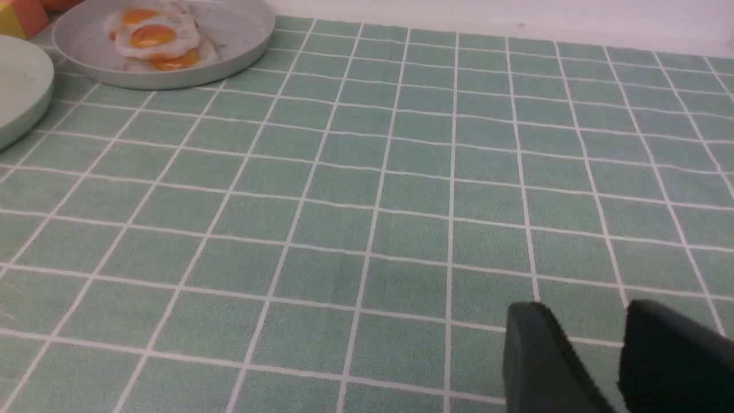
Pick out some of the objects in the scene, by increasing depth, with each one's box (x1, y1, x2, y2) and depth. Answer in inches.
white plate: [0, 36, 54, 150], 16.2 in
orange object: [150, 48, 200, 71], 17.0 in
fried egg: [115, 13, 201, 60], 17.3 in
orange object: [130, 24, 177, 48], 17.3 in
fried egg: [120, 36, 218, 72], 17.5 in
white plate: [52, 0, 275, 89], 19.5 in

